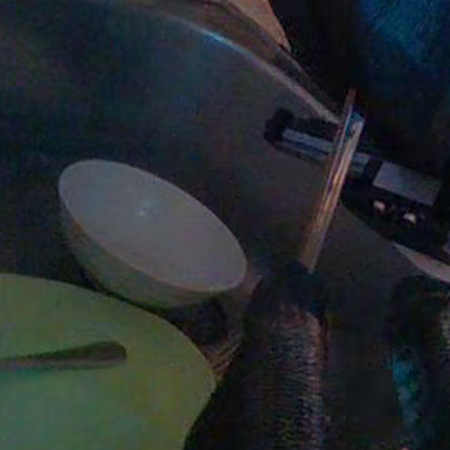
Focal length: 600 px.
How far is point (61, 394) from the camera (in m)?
0.34
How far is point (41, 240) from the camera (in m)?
0.42
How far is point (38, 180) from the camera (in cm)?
44.8
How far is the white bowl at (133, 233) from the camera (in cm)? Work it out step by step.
Actual size ~ 13.5 cm
Opposite edges: (60, 197), (235, 284)
Size in the image = sqrt((235 - 60)**2 + (284 - 197)**2) = 195 px
Depth = focal length * actual size / size in the image = 600 * 13.5 / 195 = 41.5 cm
